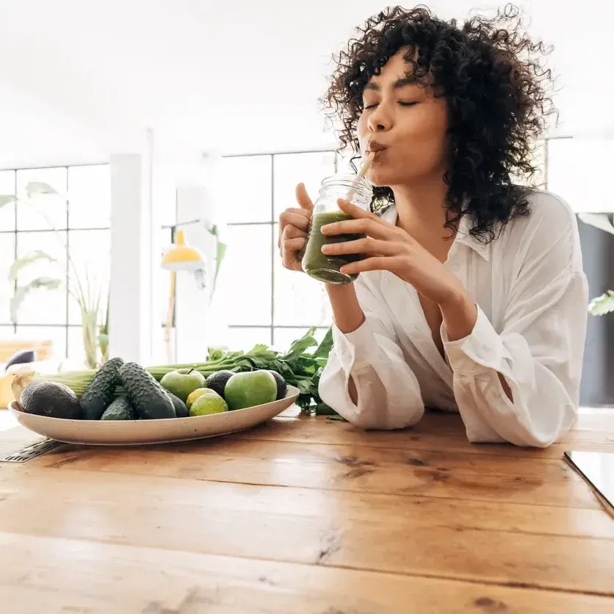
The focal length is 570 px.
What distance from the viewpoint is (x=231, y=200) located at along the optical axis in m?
8.00

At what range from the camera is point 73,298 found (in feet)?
28.4

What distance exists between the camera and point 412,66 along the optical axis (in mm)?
1209

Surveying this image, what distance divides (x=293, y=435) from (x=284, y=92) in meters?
4.77

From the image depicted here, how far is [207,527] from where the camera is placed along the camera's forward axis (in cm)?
66

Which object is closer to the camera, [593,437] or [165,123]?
[593,437]

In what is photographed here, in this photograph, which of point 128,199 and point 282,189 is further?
point 282,189

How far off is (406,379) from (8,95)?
5.38 meters

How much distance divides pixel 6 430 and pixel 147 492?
0.64 meters

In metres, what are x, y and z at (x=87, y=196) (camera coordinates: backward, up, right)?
(-8.41, 1.64, -3.26)

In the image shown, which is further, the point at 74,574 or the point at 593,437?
the point at 593,437

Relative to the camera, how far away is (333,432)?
3.85 ft

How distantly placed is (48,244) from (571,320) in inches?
349

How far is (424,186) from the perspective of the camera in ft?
4.44

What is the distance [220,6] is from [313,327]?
3.13 m

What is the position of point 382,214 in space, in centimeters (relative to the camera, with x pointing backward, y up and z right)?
(-156, 25, 21)

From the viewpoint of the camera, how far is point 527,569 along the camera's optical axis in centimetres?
55

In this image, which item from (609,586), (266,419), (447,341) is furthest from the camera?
(266,419)

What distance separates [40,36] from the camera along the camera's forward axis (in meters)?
4.15

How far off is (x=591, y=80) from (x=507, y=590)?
5.62 m

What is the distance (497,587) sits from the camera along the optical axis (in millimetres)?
517

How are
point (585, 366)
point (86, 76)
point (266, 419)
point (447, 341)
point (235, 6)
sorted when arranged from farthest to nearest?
point (585, 366) → point (86, 76) → point (235, 6) → point (266, 419) → point (447, 341)

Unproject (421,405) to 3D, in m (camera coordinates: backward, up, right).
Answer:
(-1.21, -0.21, 0.24)
